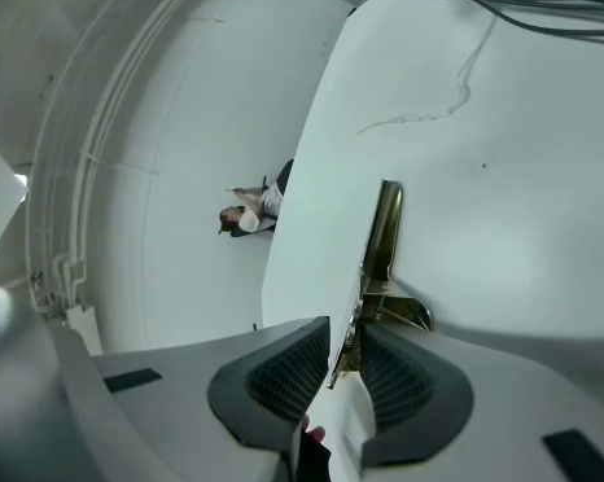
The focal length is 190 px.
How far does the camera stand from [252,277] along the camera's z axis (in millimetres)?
2566

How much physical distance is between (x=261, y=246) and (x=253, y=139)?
1.38 meters

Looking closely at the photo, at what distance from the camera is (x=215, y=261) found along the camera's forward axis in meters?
2.42

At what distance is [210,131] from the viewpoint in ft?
7.19

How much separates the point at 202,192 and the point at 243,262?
3.208 feet

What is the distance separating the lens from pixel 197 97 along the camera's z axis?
6.799ft

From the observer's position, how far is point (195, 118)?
2.12 metres

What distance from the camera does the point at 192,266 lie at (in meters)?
2.36

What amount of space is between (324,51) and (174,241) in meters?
3.54

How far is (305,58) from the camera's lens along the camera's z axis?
2287 mm

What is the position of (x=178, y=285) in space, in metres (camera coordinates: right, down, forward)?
(-1.540, 0.565, 2.333)

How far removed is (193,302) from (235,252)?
2.761 ft

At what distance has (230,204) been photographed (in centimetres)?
238.7

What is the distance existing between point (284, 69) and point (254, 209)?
7.015ft

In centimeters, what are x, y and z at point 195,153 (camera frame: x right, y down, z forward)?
(-134.0, -101.5, 219.1)

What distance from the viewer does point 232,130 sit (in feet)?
7.41

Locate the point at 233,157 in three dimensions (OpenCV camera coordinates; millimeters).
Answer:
(-876, -1009, 2315)

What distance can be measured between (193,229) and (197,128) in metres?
1.23
